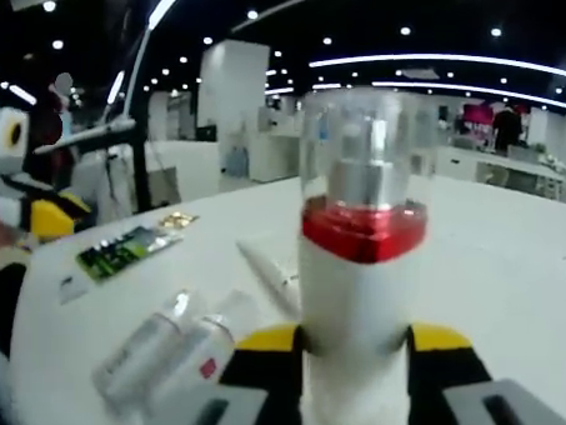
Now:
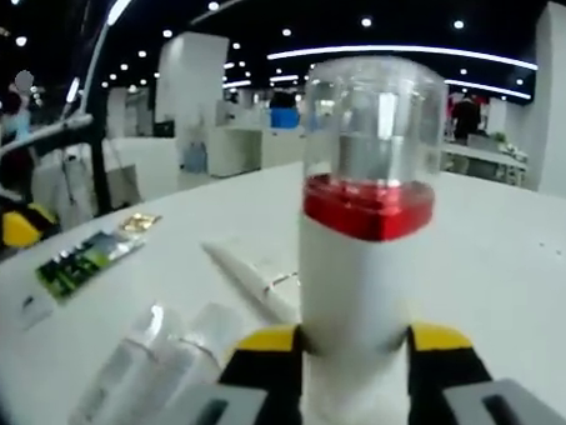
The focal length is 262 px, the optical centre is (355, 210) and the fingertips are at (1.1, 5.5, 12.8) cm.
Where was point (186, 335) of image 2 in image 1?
[209, 314]
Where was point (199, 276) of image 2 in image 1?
[229, 268]
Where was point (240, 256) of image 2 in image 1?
[266, 253]
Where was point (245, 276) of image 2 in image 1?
[268, 270]
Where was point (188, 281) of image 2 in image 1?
[218, 272]
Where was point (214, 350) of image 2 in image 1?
[231, 329]
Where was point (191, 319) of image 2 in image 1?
[216, 302]
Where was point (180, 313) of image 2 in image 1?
[206, 297]
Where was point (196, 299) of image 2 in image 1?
[224, 286]
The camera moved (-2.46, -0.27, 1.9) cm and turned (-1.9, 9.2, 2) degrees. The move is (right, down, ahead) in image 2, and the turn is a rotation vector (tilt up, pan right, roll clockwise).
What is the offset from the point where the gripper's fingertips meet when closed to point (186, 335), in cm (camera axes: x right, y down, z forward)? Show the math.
Match in image 1: (209, 314)
Lens distortion: too large to triangulate
Depth ≈ 14.9 cm
Right of the camera ≈ -12.7 cm
Down from the camera ≈ 9.4 cm
Offset = (right, down, depth) − fingertips = (-12.7, 9.4, 14.9) − (1.1, 5.5, 12.8) = (-13.8, 3.9, 2.1) cm
Is that point where the fingertips would close? no
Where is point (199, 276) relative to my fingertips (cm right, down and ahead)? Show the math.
Match in image 1: (229, 268)
Lens distortion: too large to triangulate
Depth ≈ 22.5 cm
Right of the camera ≈ -15.9 cm
Down from the camera ≈ 6.7 cm
Offset = (right, down, depth) − fingertips = (-15.9, 6.7, 22.5) − (1.1, 5.5, 12.8) = (-17.0, 1.2, 9.7) cm
Is that point where the fingertips would close? no
